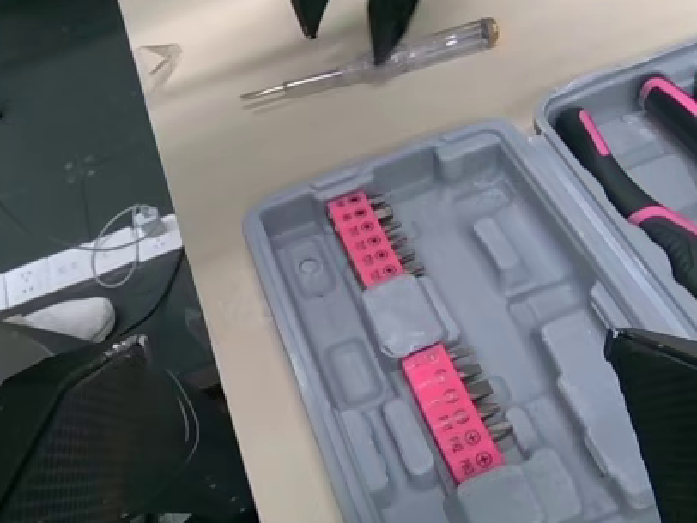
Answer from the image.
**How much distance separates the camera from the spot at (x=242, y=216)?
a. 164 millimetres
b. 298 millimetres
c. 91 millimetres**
b. 298 millimetres

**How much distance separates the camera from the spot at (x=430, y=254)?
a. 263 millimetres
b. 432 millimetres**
a. 263 millimetres

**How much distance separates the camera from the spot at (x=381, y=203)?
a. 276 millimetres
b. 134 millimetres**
a. 276 millimetres

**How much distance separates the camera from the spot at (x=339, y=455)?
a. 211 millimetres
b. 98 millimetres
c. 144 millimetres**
a. 211 millimetres

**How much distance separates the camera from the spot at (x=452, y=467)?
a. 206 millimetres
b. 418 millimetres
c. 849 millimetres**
a. 206 millimetres

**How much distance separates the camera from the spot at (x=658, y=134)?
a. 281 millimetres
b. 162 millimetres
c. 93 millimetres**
a. 281 millimetres

